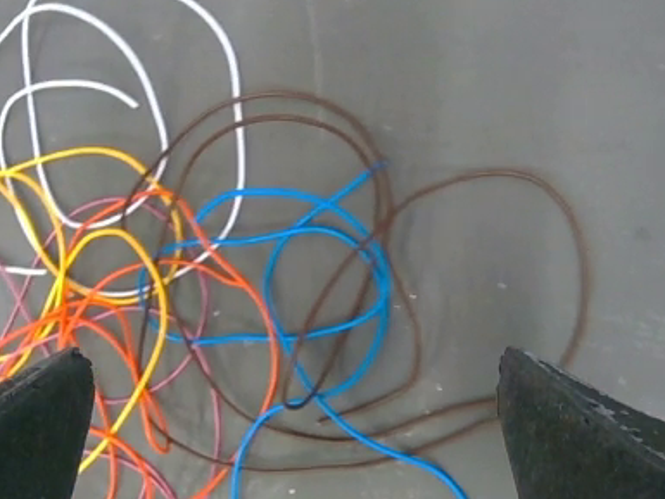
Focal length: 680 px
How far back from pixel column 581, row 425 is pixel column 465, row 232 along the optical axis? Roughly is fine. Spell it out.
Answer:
thirteen centimetres
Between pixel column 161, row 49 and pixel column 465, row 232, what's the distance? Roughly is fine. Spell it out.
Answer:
fifteen centimetres
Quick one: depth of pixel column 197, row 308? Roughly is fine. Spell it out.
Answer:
twenty-six centimetres
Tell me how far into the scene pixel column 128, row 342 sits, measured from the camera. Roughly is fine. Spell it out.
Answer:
twenty-five centimetres
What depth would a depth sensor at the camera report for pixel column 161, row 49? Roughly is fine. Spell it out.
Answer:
twenty-eight centimetres
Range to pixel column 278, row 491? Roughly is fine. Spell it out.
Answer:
twenty-five centimetres
